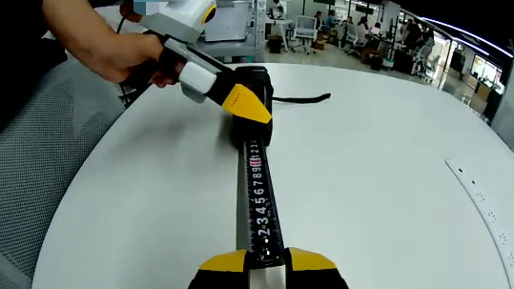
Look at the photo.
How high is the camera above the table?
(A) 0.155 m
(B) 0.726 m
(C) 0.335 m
A
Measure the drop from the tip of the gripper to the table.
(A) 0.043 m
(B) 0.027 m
B
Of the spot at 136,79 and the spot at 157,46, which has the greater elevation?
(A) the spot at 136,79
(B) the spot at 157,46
B
